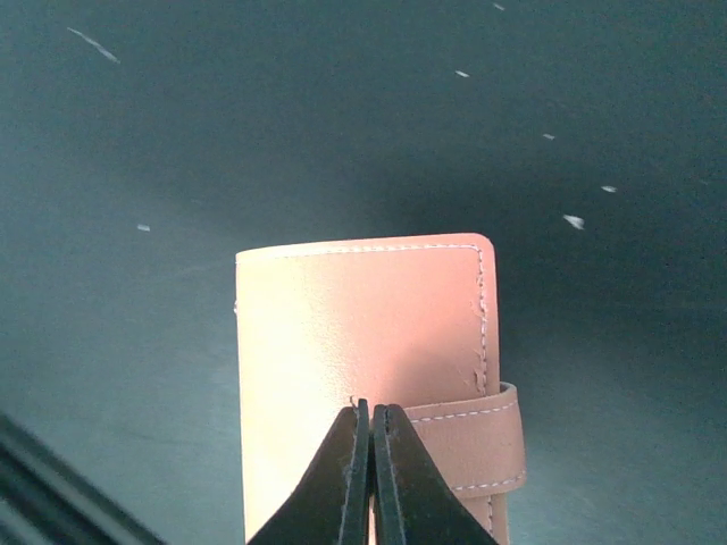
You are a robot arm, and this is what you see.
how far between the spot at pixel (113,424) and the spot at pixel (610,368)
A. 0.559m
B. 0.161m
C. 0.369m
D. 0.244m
D
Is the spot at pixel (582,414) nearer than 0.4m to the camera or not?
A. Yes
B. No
A
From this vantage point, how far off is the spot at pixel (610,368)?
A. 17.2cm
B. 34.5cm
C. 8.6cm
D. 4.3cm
A
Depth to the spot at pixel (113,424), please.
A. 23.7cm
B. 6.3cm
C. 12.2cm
A
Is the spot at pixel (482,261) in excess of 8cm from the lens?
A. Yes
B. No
A
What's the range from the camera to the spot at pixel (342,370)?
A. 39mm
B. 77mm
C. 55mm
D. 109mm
D
